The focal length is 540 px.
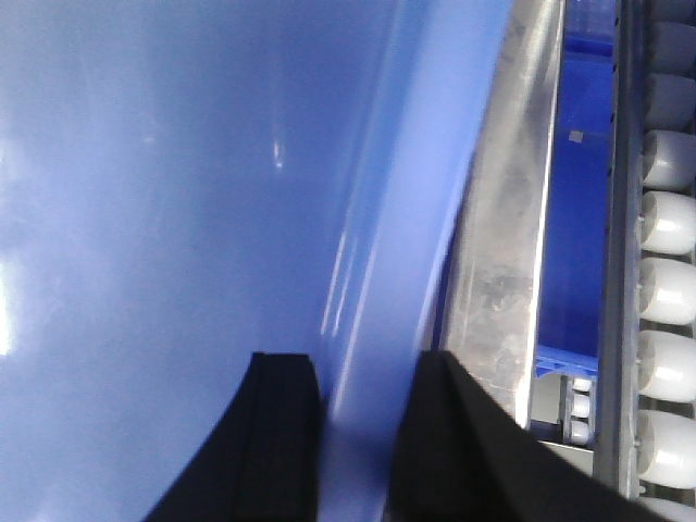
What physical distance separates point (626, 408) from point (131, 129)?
0.242m

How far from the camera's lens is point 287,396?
0.091m

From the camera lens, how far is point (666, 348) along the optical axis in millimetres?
240

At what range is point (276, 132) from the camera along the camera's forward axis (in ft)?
0.654

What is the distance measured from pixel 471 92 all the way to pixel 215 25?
0.449ft

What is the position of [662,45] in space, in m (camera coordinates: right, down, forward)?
(0.167, -0.104, 0.286)

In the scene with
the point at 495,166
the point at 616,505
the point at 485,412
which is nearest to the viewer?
the point at 616,505

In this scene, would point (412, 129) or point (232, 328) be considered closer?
point (412, 129)

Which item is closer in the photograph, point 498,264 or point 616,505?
point 616,505

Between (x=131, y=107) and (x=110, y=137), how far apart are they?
0.013 m

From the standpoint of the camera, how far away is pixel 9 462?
0.598 ft

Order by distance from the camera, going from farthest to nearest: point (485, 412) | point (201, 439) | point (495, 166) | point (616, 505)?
point (495, 166), point (201, 439), point (485, 412), point (616, 505)

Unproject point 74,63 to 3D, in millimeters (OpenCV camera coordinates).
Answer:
(-98, -64, 195)

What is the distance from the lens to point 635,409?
0.245 metres

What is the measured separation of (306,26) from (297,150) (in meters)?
0.048

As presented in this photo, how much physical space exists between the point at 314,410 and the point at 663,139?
253 mm

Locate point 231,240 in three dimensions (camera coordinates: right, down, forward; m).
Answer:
(-0.042, -0.001, 0.193)

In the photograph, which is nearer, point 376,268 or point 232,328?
point 376,268

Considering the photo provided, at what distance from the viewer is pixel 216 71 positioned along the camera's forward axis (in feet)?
0.658

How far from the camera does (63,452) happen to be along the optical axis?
183 millimetres

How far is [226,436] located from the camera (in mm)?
81

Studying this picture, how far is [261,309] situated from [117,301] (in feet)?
0.163

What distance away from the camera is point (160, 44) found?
0.197 metres
